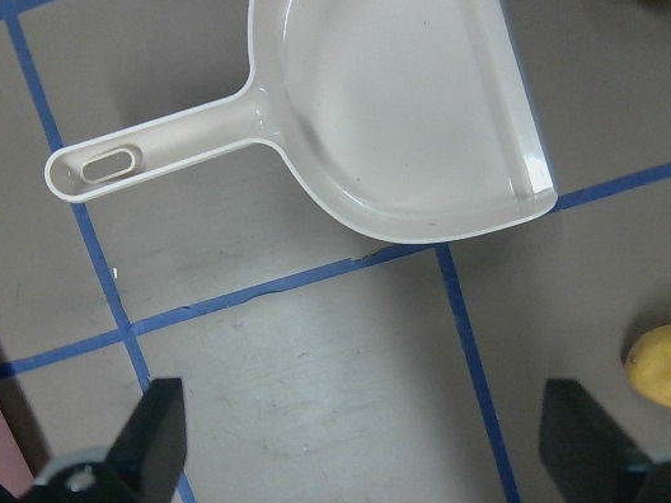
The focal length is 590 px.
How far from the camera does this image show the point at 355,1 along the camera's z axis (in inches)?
15.59

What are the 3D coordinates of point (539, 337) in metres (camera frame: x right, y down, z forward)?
(0.145, 0.061, 0.421)

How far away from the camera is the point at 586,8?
413mm

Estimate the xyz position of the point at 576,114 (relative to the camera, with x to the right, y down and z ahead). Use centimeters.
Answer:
(16.7, -9.5, 41.5)

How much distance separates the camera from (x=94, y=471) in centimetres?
9.6

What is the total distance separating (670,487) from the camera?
9.7cm

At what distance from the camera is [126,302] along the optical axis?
43.0cm

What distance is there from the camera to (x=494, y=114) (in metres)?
0.403

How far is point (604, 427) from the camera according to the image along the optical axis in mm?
116

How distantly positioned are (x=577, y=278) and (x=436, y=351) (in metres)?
0.111

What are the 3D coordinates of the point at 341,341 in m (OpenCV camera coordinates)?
(0.004, 0.065, 0.426)

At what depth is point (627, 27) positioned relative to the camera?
413 mm

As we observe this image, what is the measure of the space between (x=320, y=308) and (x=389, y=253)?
0.208ft

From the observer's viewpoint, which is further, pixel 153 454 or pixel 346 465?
pixel 346 465

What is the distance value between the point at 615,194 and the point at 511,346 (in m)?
0.128

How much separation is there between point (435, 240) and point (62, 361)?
289mm

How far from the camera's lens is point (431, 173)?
0.404 m

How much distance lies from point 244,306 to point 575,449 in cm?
32.6

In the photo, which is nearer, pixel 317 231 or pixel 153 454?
pixel 153 454

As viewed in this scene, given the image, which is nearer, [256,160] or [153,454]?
[153,454]

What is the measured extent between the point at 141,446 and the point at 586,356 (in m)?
0.380
